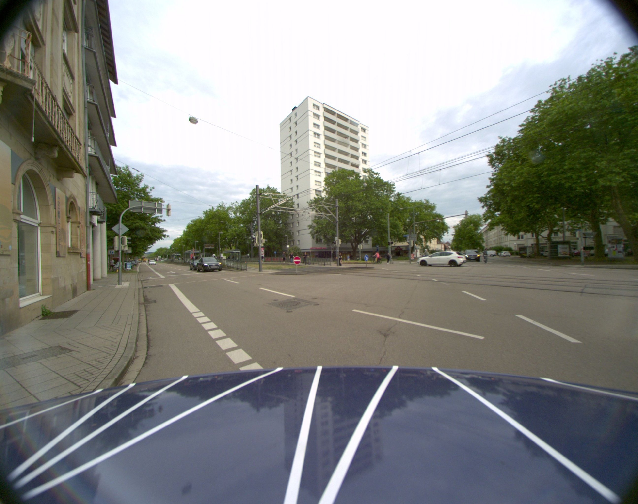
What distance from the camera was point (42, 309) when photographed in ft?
20.2

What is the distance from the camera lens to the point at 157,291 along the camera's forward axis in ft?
39.5

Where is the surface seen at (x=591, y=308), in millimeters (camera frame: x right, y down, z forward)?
(7013, 1388, 5795)

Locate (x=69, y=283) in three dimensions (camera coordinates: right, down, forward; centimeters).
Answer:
(-952, 111, 851)

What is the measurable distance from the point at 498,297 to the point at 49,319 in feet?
44.6

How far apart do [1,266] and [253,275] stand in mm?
13811

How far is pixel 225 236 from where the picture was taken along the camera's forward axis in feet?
223

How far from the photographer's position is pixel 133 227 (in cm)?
2742

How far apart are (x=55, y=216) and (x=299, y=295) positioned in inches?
334

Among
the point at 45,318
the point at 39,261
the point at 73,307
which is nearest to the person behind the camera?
the point at 45,318

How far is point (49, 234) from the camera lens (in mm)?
6694

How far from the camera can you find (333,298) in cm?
852

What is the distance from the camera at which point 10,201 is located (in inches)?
186

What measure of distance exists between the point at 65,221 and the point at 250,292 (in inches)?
276

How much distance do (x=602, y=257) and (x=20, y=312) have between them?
154 feet

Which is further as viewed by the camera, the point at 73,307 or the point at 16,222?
the point at 73,307

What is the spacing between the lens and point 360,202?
4687cm

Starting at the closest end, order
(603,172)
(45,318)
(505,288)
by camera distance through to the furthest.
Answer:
(45,318) → (505,288) → (603,172)

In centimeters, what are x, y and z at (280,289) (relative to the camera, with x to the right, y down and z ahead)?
(-196, 169, 1098)

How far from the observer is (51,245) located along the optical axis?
6937mm

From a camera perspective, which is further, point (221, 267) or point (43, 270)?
point (221, 267)

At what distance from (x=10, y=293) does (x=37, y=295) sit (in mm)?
2455

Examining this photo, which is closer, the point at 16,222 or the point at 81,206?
the point at 16,222
